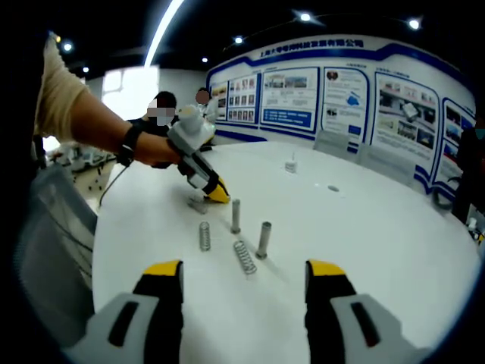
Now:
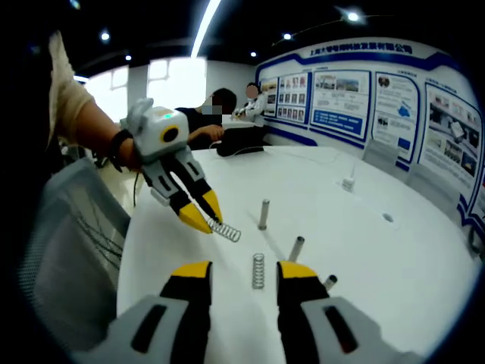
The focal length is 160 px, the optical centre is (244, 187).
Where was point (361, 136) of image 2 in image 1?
[311, 129]
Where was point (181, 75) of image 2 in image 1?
[134, 85]
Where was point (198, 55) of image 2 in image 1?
[152, 64]
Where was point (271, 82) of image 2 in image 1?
[221, 86]
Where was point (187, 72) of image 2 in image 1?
[140, 82]
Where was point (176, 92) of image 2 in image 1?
[130, 103]
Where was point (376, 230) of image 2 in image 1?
[321, 200]
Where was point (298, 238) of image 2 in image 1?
[235, 202]
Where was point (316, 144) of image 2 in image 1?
[266, 141]
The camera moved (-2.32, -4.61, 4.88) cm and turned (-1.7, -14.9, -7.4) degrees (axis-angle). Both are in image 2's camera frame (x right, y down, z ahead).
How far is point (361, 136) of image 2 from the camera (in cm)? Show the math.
In image 1: (311, 129)
Lens distortion: too large to triangulate
Depth: about 171.5 cm
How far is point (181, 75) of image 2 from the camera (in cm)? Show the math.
In image 1: (134, 85)
Lens distortion: too large to triangulate
Depth: about 340.2 cm
